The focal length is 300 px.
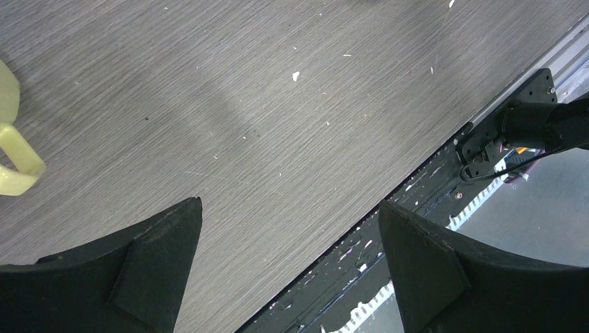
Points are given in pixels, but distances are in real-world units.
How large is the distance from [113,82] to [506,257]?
28.8cm

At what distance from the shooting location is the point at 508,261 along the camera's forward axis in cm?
7.0

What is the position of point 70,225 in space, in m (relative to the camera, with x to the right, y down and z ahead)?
(-0.197, 0.050, 0.261)

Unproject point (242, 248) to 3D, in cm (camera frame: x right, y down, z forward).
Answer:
(-5.6, 8.8, 32.7)

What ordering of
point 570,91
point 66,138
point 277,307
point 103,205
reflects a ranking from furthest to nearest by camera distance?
1. point 570,91
2. point 277,307
3. point 103,205
4. point 66,138

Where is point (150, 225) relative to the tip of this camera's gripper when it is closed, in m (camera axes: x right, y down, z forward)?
(-0.047, 0.002, -0.046)

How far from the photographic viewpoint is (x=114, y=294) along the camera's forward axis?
7.7cm

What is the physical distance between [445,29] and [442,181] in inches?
7.82

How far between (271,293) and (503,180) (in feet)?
1.311

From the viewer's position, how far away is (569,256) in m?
0.595

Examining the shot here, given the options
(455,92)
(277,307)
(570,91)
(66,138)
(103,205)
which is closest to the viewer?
(66,138)

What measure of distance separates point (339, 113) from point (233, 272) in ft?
0.696

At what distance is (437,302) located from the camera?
89 millimetres

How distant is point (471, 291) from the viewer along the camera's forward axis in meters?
0.072

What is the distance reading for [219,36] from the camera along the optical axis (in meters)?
0.275

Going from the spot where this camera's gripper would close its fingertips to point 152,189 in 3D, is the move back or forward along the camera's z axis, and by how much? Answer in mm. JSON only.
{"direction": "forward", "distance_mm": 131}

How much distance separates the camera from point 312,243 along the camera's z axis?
360mm

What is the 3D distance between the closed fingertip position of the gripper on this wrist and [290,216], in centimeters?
19.5

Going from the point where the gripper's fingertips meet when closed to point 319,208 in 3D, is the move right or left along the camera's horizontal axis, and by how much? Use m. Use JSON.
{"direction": "right", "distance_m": 0.033}

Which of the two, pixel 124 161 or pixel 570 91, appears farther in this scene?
pixel 570 91

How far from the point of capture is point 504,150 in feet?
1.445

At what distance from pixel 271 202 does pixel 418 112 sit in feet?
0.717

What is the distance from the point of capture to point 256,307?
1.144 ft

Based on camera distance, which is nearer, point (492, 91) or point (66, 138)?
point (66, 138)

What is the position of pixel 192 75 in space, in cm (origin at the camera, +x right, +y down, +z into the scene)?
(-9.3, -8.5, 27.4)

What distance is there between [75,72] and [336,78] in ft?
0.791

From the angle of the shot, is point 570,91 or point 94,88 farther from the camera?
point 570,91
